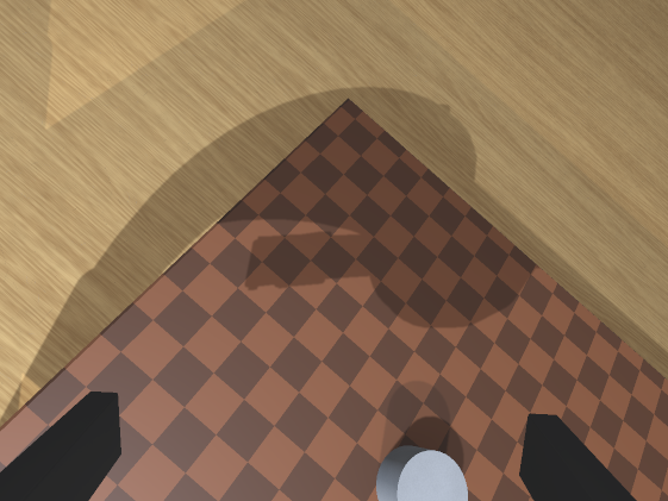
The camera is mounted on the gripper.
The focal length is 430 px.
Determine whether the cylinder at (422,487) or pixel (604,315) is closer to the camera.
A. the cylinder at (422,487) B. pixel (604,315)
A
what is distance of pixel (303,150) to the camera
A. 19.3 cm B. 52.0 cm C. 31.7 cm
C
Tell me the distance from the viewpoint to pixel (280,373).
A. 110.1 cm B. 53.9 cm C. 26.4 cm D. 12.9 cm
C
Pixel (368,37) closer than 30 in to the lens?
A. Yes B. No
B
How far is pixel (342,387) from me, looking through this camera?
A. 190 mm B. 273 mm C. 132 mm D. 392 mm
B
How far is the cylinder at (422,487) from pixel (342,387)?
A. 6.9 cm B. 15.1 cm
A
